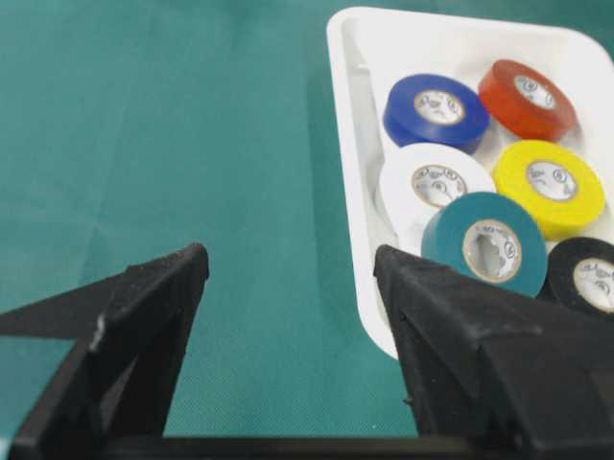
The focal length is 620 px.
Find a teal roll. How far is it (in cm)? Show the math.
Location: (483, 235)
Endpoints: (432, 217), (546, 257)
Size in the image = √((546 - 432)² + (257 - 217)²) = 121 px
True size ≈ 7.0 cm
Depth = focal length × true size / size in the image = 620 × 7.0 / 121 = 35.9 cm
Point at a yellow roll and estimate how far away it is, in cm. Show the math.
Location: (540, 174)
Endpoints: (510, 146), (587, 223)
Size in the image = √((587 - 510)² + (223 - 146)²) = 109 px
True size ≈ 7.3 cm
Depth = focal length × true size / size in the image = 620 × 7.3 / 109 = 41.5 cm
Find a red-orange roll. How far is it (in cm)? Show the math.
Location: (519, 96)
Endpoints: (488, 73), (565, 133)
Size in the image = √((565 - 488)² + (133 - 73)²) = 98 px
True size ≈ 7.0 cm
Depth = focal length × true size / size in the image = 620 × 7.0 / 98 = 44.3 cm
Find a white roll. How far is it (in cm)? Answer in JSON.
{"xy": [427, 176], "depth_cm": 41.2}
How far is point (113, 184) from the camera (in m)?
0.388
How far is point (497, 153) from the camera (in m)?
0.452
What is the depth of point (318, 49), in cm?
49.8
